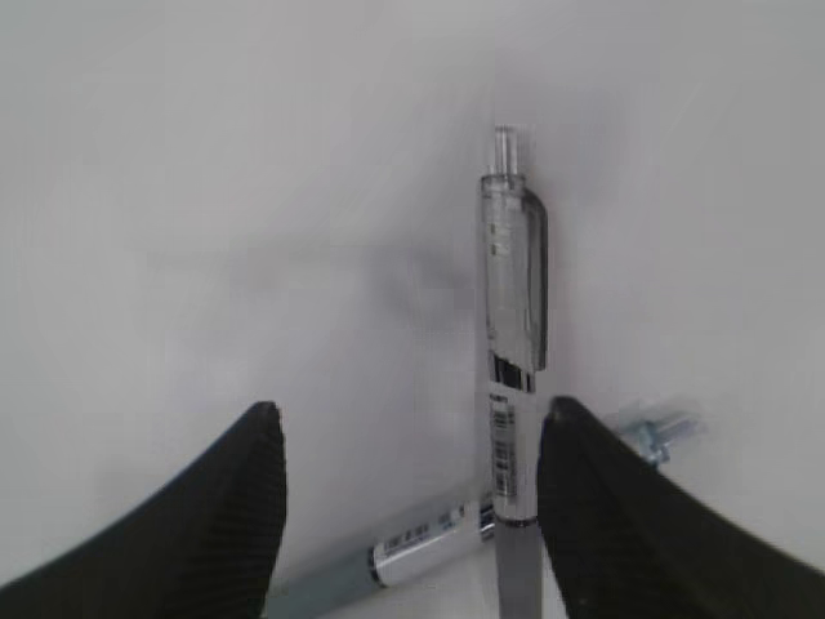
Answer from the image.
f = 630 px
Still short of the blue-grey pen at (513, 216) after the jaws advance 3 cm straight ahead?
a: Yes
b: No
a
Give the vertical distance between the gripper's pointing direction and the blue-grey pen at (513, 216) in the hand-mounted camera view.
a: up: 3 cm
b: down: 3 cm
a
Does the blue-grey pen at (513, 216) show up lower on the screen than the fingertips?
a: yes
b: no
b
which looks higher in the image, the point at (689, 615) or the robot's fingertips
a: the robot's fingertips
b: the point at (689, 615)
a
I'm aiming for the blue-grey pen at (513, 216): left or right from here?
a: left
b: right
b
